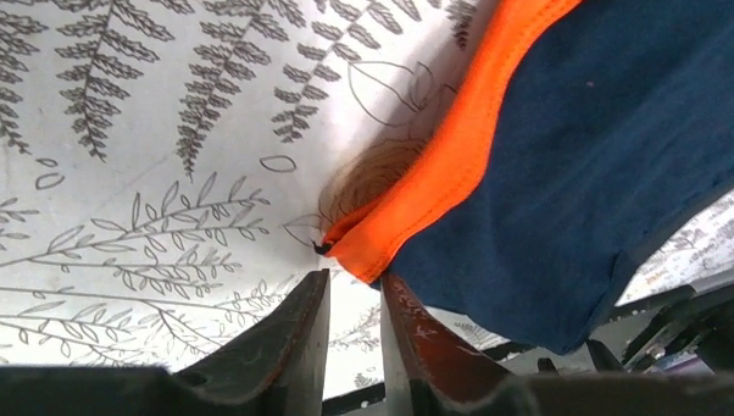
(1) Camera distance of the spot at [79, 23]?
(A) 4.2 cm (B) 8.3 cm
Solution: (B) 8.3 cm
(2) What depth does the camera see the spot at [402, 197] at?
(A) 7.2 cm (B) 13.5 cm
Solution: (B) 13.5 cm
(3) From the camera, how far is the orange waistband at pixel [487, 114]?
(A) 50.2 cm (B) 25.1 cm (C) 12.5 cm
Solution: (C) 12.5 cm
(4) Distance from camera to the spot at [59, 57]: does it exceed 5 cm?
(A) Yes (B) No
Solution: (A) Yes
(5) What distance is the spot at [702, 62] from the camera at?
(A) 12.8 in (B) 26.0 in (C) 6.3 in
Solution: (C) 6.3 in
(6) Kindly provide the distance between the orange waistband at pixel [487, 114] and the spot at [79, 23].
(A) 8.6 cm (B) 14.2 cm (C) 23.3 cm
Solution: (A) 8.6 cm
